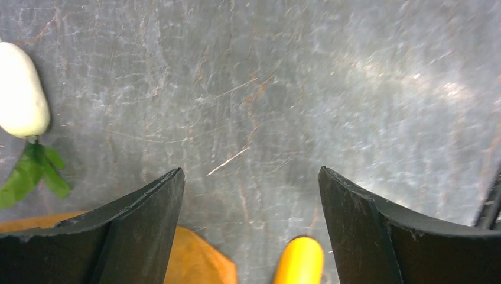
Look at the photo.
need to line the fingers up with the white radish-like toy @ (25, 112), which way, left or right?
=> Easy: left.
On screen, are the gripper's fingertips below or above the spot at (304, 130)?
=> The gripper's fingertips appear below the spot at (304, 130) in the photo.
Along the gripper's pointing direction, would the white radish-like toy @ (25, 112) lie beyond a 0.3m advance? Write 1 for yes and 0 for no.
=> 0
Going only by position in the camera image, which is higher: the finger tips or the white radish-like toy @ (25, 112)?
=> In the camera image, the white radish-like toy @ (25, 112) appears higher than the finger tips.
